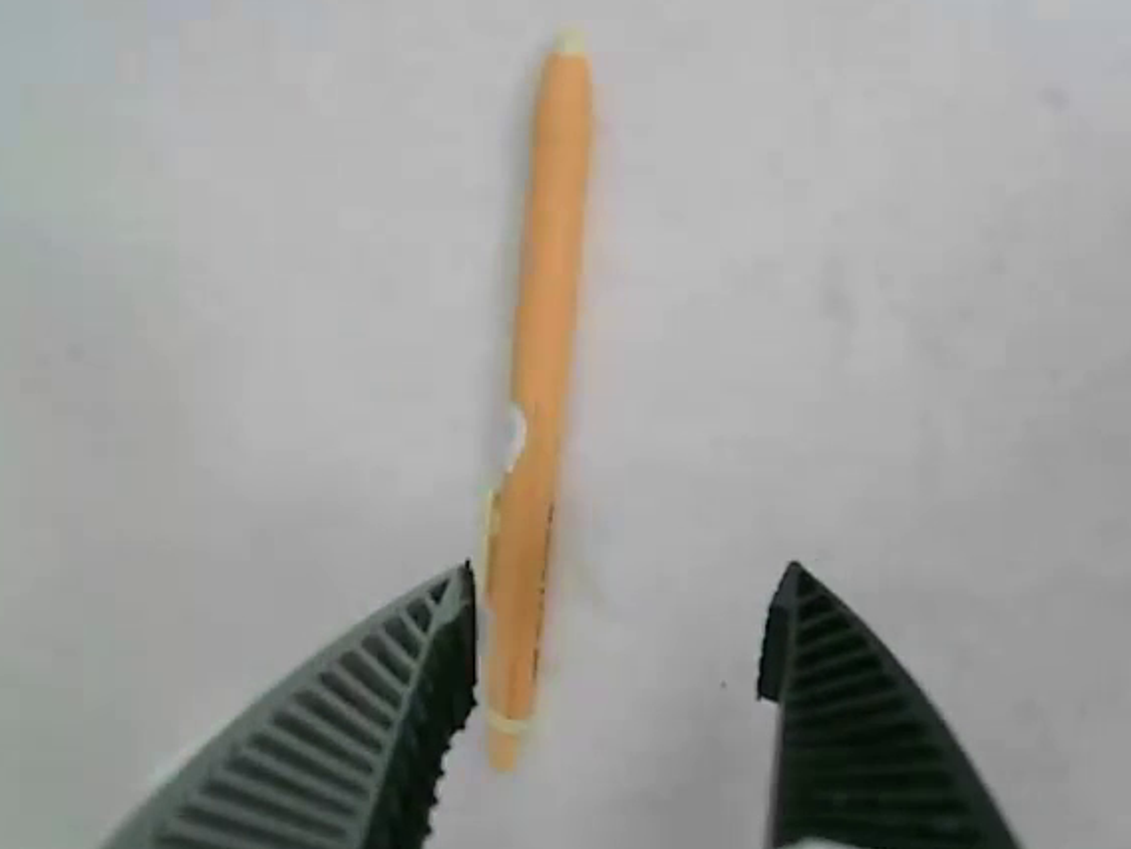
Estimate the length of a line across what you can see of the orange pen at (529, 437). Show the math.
Physical span ≈ 15.1 cm
Opposite edges: (494, 765), (573, 38)
Span in the image = √((573 - 494)² + (765 - 38)²) = 731 px
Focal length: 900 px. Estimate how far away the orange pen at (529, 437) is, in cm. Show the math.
Depth = focal length · physical span / span in the image = 900 · 15.1 / 731 = 18.6 cm
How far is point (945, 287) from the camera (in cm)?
16.3
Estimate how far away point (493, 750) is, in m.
0.197
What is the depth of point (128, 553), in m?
0.213
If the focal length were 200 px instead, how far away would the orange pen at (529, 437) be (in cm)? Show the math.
Depth = focal length · physical span / span in the image = 200 · 15.1 / 731 = 4.1 cm
